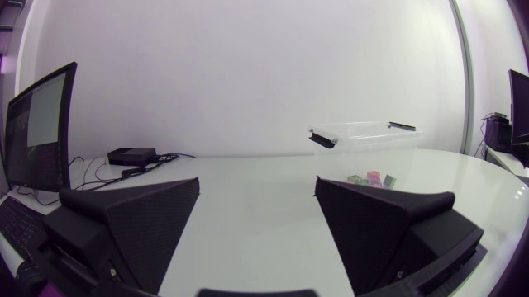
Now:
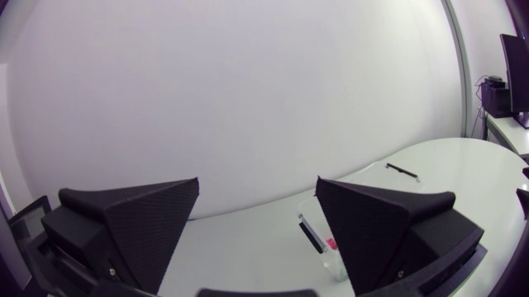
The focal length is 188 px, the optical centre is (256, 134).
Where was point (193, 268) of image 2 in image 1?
hidden
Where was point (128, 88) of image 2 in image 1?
[182, 23]
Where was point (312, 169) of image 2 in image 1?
hidden
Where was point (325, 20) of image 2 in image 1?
[355, 18]
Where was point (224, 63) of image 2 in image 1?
[269, 25]
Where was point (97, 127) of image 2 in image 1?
[139, 49]
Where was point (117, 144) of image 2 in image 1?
[152, 67]
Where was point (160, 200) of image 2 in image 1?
on the gripper
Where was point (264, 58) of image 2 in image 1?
[301, 30]
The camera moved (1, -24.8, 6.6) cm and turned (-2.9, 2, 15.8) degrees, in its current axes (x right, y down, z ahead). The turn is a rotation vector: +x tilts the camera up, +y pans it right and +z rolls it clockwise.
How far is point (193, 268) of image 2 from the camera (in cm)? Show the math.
In image 1: hidden, so can't triangulate
Depth by eye ≈ 47.3 cm
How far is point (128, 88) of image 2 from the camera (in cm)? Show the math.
In image 1: (182, 23)
Lens distortion: too large to triangulate
Depth by eye ≈ 58.9 cm
